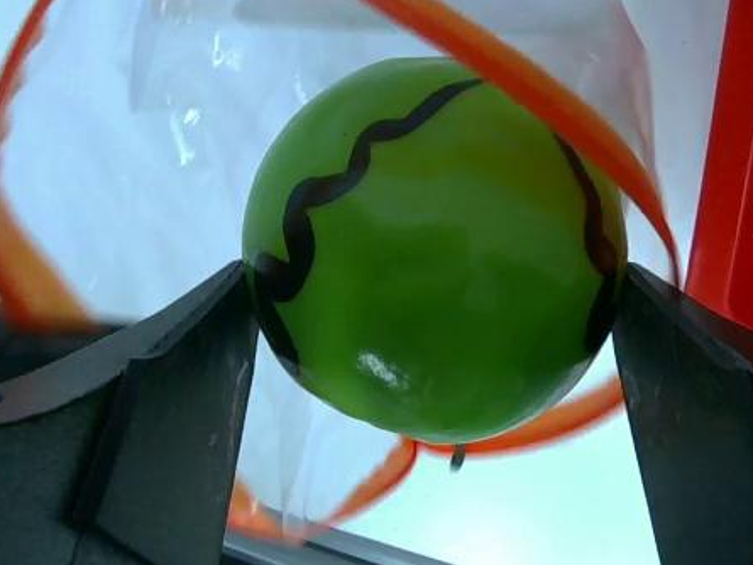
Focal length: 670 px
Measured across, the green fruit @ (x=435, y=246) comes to 75 mm.
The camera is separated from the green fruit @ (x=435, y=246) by 114 mm.
